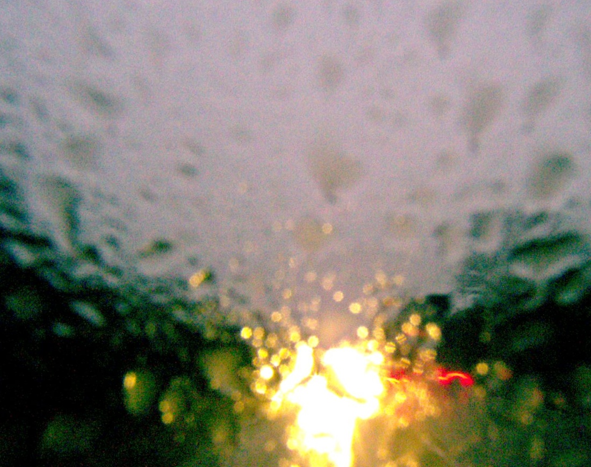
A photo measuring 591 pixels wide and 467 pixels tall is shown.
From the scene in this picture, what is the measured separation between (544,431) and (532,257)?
25.5m

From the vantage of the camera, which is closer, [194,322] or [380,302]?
[380,302]

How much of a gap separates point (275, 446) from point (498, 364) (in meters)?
22.7

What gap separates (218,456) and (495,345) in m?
25.4

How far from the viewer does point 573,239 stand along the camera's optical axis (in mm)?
32191

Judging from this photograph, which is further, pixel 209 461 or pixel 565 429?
pixel 565 429

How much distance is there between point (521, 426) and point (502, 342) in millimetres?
18177

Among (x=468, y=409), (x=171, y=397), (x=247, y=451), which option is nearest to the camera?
(x=247, y=451)

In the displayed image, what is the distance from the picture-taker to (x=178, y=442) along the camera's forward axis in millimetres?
9828

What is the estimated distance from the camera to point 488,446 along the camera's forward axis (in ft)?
26.3

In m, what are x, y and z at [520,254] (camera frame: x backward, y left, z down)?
(-28.15, -12.95, 1.13)

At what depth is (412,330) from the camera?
17520 millimetres

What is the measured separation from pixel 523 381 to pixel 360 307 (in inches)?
421

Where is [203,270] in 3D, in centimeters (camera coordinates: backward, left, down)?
(-3038, 559, 227)

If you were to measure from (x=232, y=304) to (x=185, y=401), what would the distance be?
1027 centimetres

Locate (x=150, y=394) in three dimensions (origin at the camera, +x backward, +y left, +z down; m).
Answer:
(-19.12, 5.88, 6.32)

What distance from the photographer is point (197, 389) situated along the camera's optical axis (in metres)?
22.7

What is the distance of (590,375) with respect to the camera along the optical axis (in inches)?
695

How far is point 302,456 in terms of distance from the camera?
7847mm

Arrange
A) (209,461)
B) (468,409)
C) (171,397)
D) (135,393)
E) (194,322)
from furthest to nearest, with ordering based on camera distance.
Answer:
(194,322)
(171,397)
(135,393)
(468,409)
(209,461)

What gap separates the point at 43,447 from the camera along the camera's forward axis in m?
14.8

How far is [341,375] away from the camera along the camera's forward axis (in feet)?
87.7
